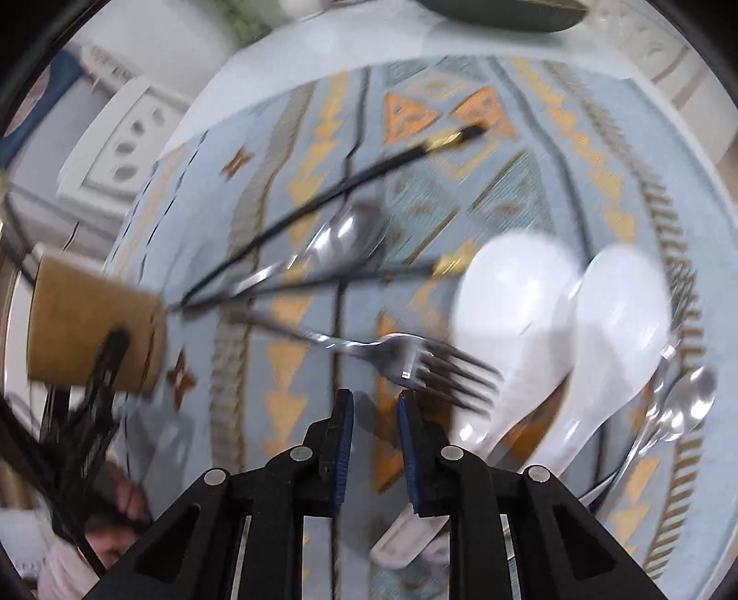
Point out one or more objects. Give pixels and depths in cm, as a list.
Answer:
- steel spoon (342, 236): 15.6 cm
- steel fork (406, 356): 12.2 cm

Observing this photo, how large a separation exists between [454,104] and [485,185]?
0.327 feet

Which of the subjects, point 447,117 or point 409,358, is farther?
point 447,117

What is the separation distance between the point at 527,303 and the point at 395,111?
0.18 m

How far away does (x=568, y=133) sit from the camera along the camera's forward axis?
5.20 inches

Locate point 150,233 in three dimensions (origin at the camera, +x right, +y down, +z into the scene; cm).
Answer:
(-26.0, -11.0, 24.8)

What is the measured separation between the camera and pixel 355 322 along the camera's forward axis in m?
0.15

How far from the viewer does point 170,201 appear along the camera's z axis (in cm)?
25.3

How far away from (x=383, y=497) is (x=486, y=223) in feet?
0.49

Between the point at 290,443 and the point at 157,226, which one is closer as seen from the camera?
the point at 290,443

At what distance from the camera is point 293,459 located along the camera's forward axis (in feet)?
0.25

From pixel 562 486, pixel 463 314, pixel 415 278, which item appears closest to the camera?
pixel 562 486

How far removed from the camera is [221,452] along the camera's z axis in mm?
156

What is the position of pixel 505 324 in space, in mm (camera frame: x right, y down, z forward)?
(57, -1, 112)

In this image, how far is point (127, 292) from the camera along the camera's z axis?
0.17 m

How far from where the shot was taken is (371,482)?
0.13m

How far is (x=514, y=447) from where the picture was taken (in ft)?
0.36

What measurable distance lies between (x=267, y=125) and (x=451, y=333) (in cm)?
28.2
